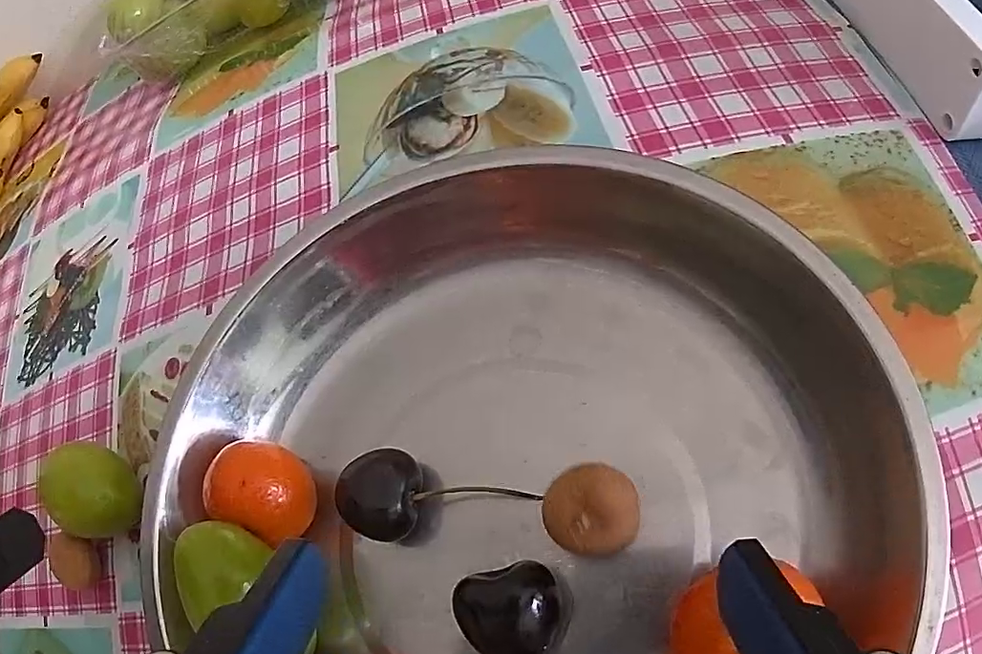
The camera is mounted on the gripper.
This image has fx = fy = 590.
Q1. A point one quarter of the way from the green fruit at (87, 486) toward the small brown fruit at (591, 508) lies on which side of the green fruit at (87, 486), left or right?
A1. right

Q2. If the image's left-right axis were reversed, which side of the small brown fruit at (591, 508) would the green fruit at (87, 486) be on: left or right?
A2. right

